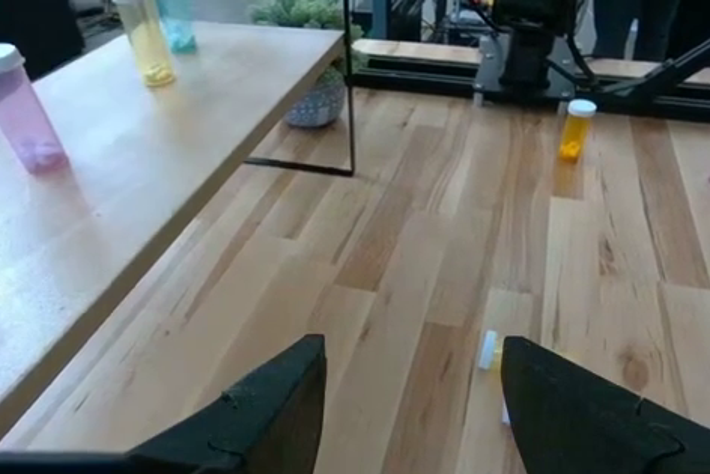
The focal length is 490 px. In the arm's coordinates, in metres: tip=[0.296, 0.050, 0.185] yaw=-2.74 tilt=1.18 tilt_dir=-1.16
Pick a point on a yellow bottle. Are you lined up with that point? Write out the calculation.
Yellow bottle: pixel (142, 36)
Where the gripper would land if it went straight down: below the picture
Offset right in the picture: about -0.170 m
Offset up in the picture: about 0.277 m
Picture right, in the arm's axes = (cos(yaw), sin(yaw)) = (cos(-2.74), sin(-2.74)) = (-0.920, -0.391)
Picture up, in the arm's axes = (-sin(yaw), cos(yaw)) = (0.391, -0.920)
Move = offset right * picture right + offset up * picture up = -0.170 * (-0.920, -0.391) + 0.277 * (0.391, -0.920) = (0.265, -0.188) m
Target = tip + move = (0.296, 0.050) + (0.265, -0.188) = (0.561, -0.138) m
Length of the move = sqrt(0.265^2 + (-0.188)^2) = 0.325 m
Lined up (within 0.02 m)? 0.325 >= 0.02, so no
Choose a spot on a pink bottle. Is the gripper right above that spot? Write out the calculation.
Pink bottle: pixel (11, 104)
Where the gripper would land if it went straight down: below the picture
Offset right in the picture: about -0.199 m
Offset up in the picture: about 0.170 m
Picture right, in the arm's axes = (cos(yaw), sin(yaw)) = (cos(-2.74), sin(-2.74)) = (-0.920, -0.391)
Picture up, in the arm's axes = (-sin(yaw), cos(yaw)) = (0.391, -0.920)
Move = offset right * picture right + offset up * picture up = -0.199 * (-0.920, -0.391) + 0.170 * (0.391, -0.920) = (0.250, -0.079) m
Target = tip + move = (0.296, 0.050) + (0.250, -0.079) = (0.546, -0.029) m
Length of the move = sqrt(0.250^2 + (-0.079)^2) = 0.262 m
Lined up (within 0.02 m)? 0.262 >= 0.02, so no
